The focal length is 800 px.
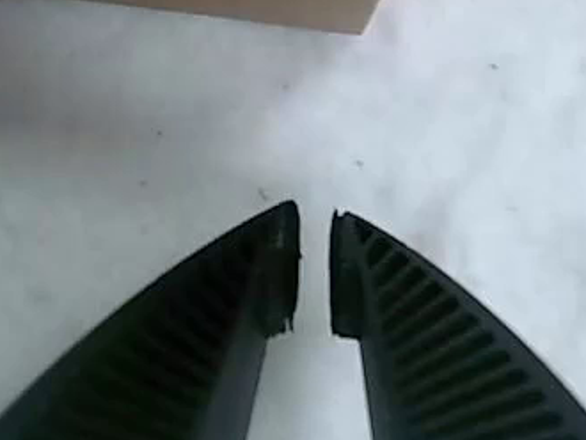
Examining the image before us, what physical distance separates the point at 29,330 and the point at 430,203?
0.08 metres

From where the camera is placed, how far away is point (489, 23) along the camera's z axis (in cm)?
16.0

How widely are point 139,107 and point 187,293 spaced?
0.06 meters

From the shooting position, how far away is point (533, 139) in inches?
6.28

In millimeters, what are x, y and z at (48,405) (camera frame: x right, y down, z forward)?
(-28, 21, 97)

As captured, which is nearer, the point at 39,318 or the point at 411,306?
the point at 411,306

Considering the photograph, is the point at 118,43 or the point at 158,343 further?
the point at 118,43

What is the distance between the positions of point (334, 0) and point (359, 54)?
2.8 centimetres

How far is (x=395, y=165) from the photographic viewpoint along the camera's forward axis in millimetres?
162

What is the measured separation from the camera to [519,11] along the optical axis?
15.9 cm

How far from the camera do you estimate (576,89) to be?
0.16 metres

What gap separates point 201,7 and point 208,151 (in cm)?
2.9

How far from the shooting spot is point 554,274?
0.16m

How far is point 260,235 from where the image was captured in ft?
0.43

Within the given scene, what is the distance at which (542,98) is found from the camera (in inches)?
6.30

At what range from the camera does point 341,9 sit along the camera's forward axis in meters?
0.14

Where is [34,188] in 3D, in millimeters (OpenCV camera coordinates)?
(-52, -7, 166)

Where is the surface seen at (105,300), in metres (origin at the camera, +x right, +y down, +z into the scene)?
(-0.037, 0.016, 0.166)

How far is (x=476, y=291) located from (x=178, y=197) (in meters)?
0.06

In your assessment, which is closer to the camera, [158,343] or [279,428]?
[158,343]

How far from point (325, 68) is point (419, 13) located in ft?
0.07
